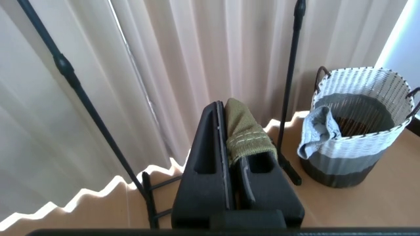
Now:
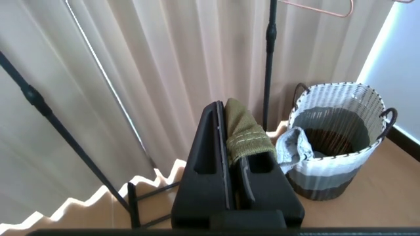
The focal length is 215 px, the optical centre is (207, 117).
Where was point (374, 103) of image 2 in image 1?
[397, 87]
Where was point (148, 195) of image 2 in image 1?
[163, 184]
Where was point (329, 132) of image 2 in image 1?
[347, 119]
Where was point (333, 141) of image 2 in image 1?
[350, 130]
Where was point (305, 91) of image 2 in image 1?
[326, 75]
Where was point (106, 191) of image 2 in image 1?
[120, 181]
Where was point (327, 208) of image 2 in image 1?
[348, 195]
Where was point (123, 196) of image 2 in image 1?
[140, 184]
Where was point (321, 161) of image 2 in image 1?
[350, 140]
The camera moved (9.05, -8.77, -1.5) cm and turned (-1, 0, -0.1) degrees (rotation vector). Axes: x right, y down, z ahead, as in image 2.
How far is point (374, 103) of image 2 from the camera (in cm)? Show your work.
Match in image 1: (397, 87)
Lens distortion: small
Corrected for the turn = (397, 87) rotated by (1, 0, 0.1) degrees = (398, 83)
Shift in x = 398 - 374 = 24 px
Pixels from centre = 398 - 207 = 191 px
Depth = (focal length * move right - pixels from centre * move ahead) / shift = (215 * 9.05 - 191 * (-1.5)) / 24 = (1945.75 - (-286.5)) / 24 = 2232.25 / 24 = 93.0 cm
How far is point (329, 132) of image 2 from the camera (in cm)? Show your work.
Match in image 1: (347, 119)
Lens distortion: small
Corrected for the turn = (347, 119) rotated by (1, 0, 0.1) degrees = (347, 115)
Shift in x = 347 - 329 = 18 px
Pixels from centre = 347 - 207 = 140 px
Depth = (focal length * move right - pixels from centre * move ahead) / shift = (215 * 9.05 - 140 * (-1.5)) / 18 = (1945.75 - (-210)) / 18 = 2155.75 / 18 = 119.8 cm
